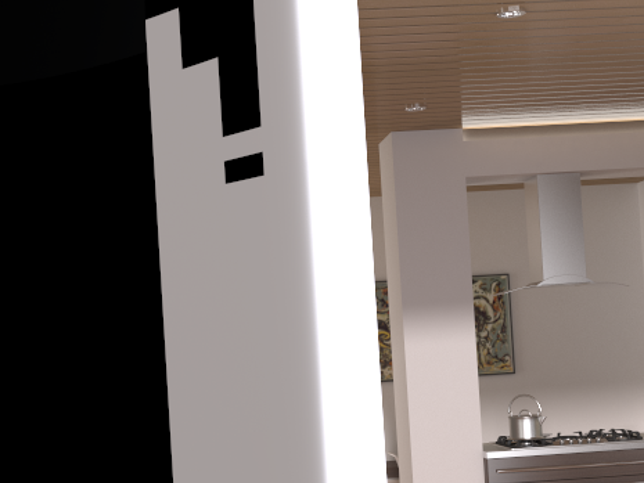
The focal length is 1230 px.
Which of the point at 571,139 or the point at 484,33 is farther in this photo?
the point at 571,139

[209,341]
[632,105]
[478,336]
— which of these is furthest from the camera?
[478,336]

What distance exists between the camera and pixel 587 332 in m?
9.97

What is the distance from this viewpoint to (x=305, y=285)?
3.28m

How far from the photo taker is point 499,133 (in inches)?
276

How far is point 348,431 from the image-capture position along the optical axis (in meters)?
3.26

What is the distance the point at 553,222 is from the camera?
23.1 ft

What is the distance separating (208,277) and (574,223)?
418cm

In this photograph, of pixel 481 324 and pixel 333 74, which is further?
pixel 481 324

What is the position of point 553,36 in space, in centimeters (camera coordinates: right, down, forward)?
(90, -80, 498)

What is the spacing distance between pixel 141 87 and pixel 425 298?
378 centimetres

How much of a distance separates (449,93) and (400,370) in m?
1.74

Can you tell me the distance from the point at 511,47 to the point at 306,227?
83.6 inches

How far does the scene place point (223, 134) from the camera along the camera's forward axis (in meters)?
3.29

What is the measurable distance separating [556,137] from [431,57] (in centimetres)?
203

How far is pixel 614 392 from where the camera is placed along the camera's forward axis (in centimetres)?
995

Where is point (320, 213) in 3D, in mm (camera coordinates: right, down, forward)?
(-5, -73, 3304)

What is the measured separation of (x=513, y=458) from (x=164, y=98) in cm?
407

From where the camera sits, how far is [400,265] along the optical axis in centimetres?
683

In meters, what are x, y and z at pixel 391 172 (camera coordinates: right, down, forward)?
(0.38, -0.38, 6.95)

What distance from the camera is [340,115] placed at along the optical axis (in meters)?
3.36

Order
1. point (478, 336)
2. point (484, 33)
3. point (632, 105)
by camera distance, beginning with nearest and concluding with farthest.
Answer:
point (484, 33) < point (632, 105) < point (478, 336)
